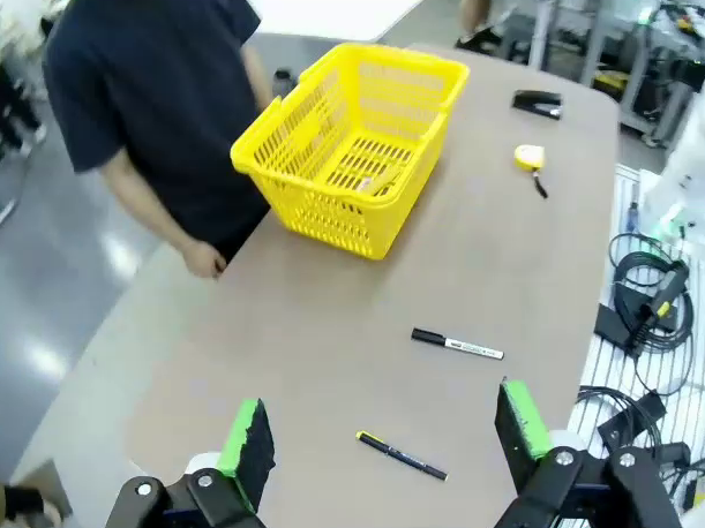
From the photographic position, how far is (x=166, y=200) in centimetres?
80.1

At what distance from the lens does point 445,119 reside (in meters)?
0.587

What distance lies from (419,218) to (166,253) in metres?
1.538

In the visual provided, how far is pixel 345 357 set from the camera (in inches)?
23.29

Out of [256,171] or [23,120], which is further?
[23,120]

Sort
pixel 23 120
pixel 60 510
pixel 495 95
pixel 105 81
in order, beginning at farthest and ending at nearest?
pixel 23 120 → pixel 60 510 → pixel 495 95 → pixel 105 81

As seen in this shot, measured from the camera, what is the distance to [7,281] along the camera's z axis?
194.0 cm

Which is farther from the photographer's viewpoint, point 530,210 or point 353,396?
point 530,210

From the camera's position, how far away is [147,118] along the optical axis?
64.2cm

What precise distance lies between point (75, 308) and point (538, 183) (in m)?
2.072

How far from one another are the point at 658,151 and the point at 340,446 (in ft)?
8.301

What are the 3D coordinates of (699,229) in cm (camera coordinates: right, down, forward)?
(83.5, -8.7, 75.4)

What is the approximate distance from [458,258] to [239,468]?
0.599 meters

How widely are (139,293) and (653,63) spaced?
11.059ft

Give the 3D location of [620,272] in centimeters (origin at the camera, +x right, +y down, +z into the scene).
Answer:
(57.2, 1.6, 76.7)

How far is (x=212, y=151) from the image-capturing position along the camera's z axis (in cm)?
74.8

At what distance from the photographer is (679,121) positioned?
73.76 inches

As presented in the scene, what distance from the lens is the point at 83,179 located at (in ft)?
7.637

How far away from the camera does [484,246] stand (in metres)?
0.671

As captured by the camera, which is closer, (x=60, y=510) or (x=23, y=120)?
(x=60, y=510)

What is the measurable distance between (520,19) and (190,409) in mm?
2750

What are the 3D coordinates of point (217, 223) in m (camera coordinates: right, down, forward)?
(-0.293, -0.090, 0.873)

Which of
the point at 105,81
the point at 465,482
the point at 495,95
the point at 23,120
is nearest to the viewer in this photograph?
the point at 465,482
